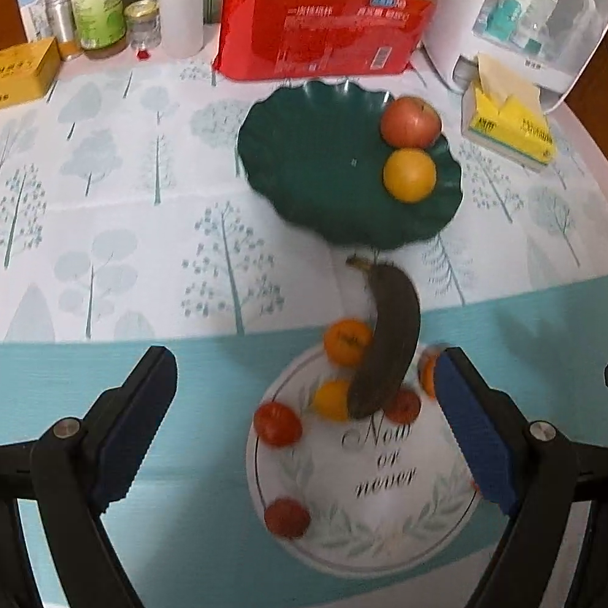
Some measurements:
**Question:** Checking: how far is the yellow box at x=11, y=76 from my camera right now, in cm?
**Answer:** I'd say 35.3 cm.

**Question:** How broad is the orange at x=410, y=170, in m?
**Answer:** roughly 0.054 m

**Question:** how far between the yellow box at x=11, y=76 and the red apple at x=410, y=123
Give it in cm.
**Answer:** My estimate is 51.5 cm.

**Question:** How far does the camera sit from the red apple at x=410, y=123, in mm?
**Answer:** 378 mm or so.

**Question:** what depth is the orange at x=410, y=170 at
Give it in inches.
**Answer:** That's 13.7 in.

